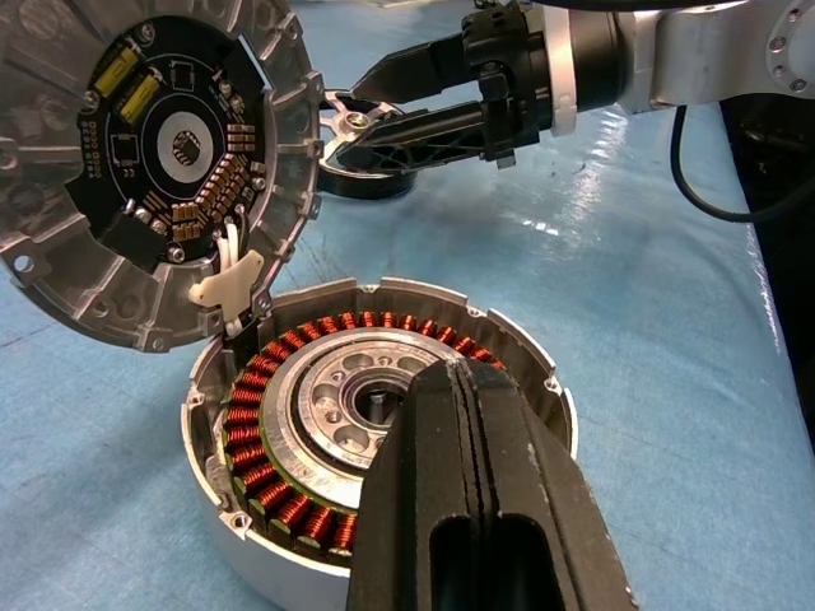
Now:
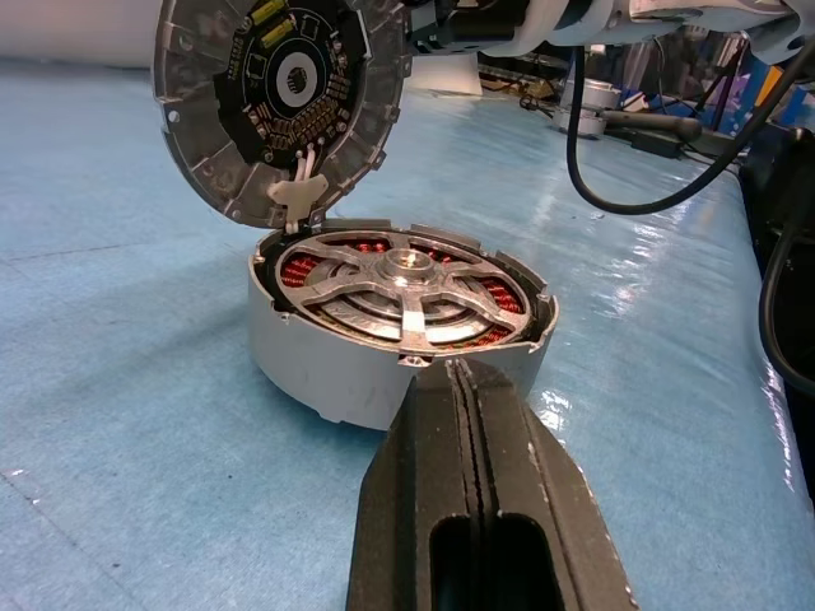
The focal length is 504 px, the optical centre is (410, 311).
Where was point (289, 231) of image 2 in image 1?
[231, 332]
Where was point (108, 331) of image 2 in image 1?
[21, 500]
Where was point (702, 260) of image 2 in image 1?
[694, 214]
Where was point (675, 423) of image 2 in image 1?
[699, 486]
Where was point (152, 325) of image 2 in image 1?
[78, 474]
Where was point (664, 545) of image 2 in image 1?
out of view
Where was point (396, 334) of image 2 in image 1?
hidden
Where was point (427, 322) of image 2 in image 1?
hidden
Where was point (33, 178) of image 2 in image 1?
out of view
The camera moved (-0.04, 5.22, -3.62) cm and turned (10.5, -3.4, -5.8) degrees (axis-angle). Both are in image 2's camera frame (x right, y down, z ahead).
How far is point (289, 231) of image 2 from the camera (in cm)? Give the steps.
Match in image 1: (231, 332)
Lens distortion: small
Corrected for the turn = (231, 332) rotated by (-10.5, 3.4, 5.8) degrees = (255, 408)
Disparity in y = 408 - 231 = 177 px
Pixels from centre = 408 - 311 = 97 px
Depth = (focal length * move down - pixels from centre * move ahead) / disparity = (504 * 5.22 - 97 * (-3.62)) / 177 = (2630.88 - (-351.14)) / 177 = 2982.02 / 177 = 16.8 cm
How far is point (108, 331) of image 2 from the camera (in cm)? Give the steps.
Match in image 1: (21, 500)
Lens distortion: small
Corrected for the turn = (21, 500) rotated by (-10.5, 3.4, 5.8) degrees = (16, 560)
Disparity in y = 560 - 331 = 229 px
Pixels from centre = 560 - 311 = 249 px
Depth = (focal length * move down - pixels from centre * move ahead) / disparity = (504 * 5.22 - 249 * (-3.62)) / 229 = (2630.88 - (-901.38)) / 229 = 3532.26 / 229 = 15.4 cm
